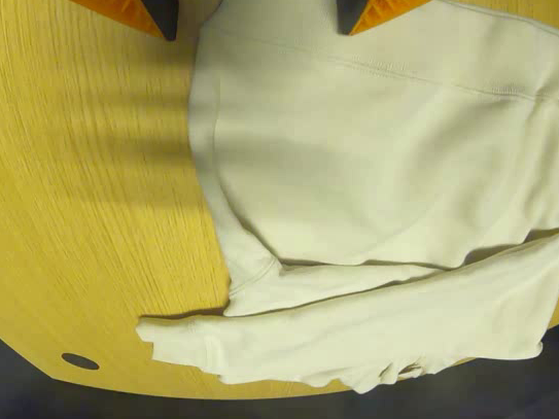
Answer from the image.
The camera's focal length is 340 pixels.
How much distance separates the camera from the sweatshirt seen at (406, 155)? about 0.189 m
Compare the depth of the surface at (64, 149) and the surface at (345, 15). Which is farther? the surface at (64, 149)
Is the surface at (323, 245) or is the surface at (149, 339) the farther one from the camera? the surface at (149, 339)
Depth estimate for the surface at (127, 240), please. about 0.229 m
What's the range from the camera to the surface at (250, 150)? about 0.185 m
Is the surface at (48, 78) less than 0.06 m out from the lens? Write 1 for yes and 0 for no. 0
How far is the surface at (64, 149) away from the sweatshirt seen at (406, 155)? about 0.212 m
